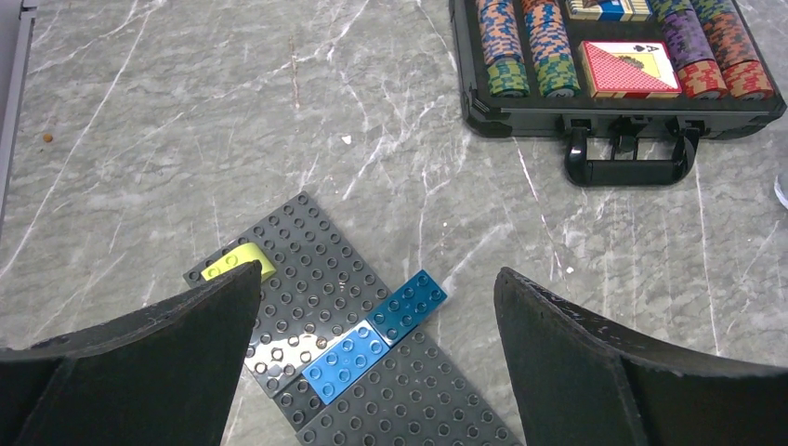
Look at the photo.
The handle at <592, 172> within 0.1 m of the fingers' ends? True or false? False
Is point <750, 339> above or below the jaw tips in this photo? Below
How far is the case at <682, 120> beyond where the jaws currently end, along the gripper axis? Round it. 26 cm
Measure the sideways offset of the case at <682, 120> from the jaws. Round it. Right by 30 cm
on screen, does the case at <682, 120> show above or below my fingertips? Above
